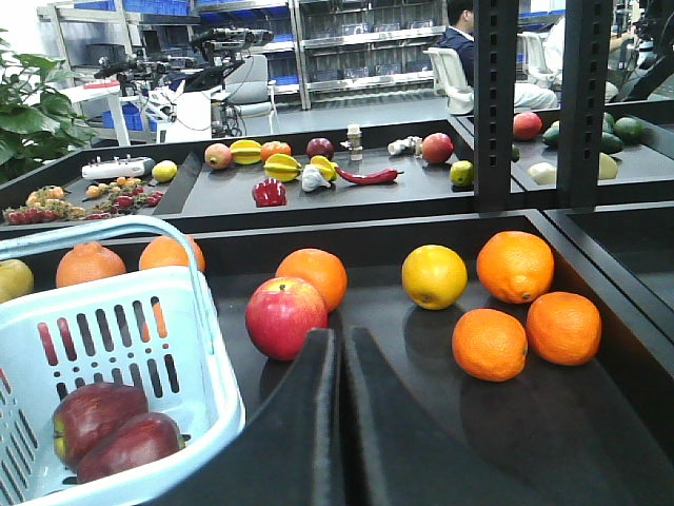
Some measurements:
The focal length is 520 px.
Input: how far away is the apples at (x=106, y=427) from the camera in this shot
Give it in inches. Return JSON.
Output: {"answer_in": 17.6}
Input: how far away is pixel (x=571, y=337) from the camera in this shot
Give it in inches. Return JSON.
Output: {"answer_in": 20.8}
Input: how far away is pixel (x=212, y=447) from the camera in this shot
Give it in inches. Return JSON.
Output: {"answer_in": 11.5}
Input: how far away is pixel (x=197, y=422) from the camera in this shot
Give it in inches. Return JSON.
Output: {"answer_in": 20.3}
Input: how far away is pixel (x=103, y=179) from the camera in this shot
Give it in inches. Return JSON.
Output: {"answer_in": 59.0}
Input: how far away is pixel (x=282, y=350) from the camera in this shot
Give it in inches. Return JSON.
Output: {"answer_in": 23.1}
